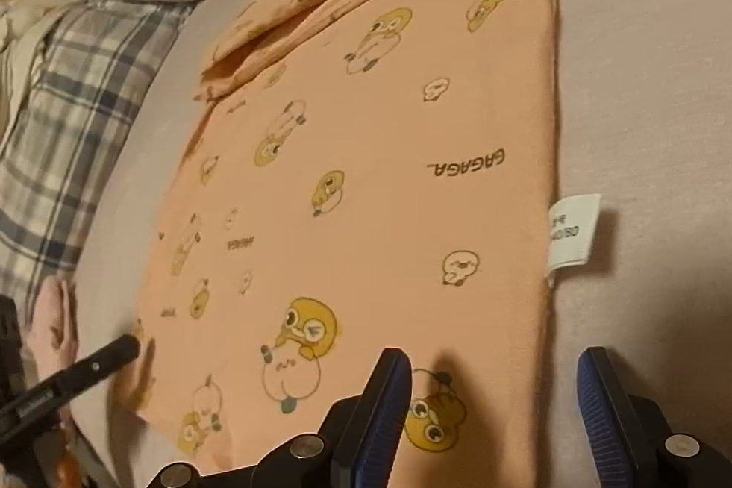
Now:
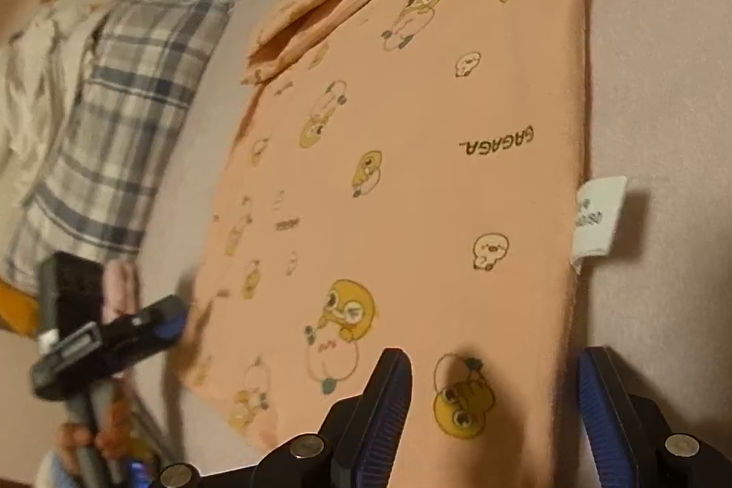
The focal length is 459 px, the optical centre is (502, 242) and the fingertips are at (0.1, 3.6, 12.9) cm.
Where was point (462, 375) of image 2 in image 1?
[431, 389]
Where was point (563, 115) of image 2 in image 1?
[534, 138]
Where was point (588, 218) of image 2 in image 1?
[564, 231]
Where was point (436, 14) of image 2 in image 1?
[402, 39]
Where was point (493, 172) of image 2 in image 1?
[462, 192]
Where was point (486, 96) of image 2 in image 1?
[455, 120]
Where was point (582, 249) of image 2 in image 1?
[559, 261]
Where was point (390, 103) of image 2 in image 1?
[353, 124]
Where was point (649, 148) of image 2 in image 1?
[615, 170]
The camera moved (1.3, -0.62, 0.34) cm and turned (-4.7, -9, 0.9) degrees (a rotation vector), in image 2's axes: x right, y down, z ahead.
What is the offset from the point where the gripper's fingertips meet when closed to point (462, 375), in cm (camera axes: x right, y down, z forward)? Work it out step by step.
Same point in image 1: (431, 389)
Lens distortion: small
Without the rotation = (431, 389) rotated by (4.7, 9, -0.9) degrees = (506, 347)
Parallax in x = 506 - 462 = 44 px
Pixels from centre = 506 - 502 = 4 px
Depth = (focal length * move right - pixels from centre * move ahead) / parallax = (459 * 1.3 - 4 * 0.34) / 44 = (596.7 - 1.36) / 44 = 595.34 / 44 = 13.5 cm
Right of the camera = (x - centre x) * depth / focal length = (462 - 502) * 13.5 / 459 = -1.2 cm
Down from the camera = (y - centre y) * depth / focal length = (375 - 242) * 13.5 / 459 = 3.9 cm
From the fingertips = (right, down, depth) - fingertips = (-1.2, 3.9, 13.5) - (0.1, 3.6, 12.9) = (-1.3, 0.3, 0.6) cm
Between the fingers? yes
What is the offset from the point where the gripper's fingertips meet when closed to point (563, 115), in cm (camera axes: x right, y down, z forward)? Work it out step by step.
Same point in image 1: (534, 138)
Lens distortion: small
Without the rotation = (534, 138) rotated by (4.7, 9, -0.9) degrees = (607, 93)
Parallax in x = 607 - 563 = 44 px
Pixels from centre = 607 - 502 = 105 px
Depth = (focal length * move right - pixels from centre * move ahead) / parallax = (459 * 1.3 - 105 * 0.34) / 44 = (596.7 - 35.7) / 44 = 561 / 44 = 12.8 cm
Right of the camera ~ 1.8 cm
Down from the camera ~ -3.7 cm
From the fingertips = (right, down, depth) - fingertips = (1.8, -3.7, 12.8) - (0.1, 3.6, 12.9) = (1.7, -7.3, -0.1) cm
Between the fingers? no
